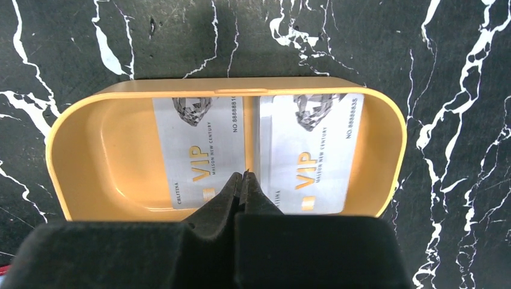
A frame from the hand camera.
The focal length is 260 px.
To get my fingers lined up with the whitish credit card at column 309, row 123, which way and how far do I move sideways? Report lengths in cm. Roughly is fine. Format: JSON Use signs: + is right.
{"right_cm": 4}
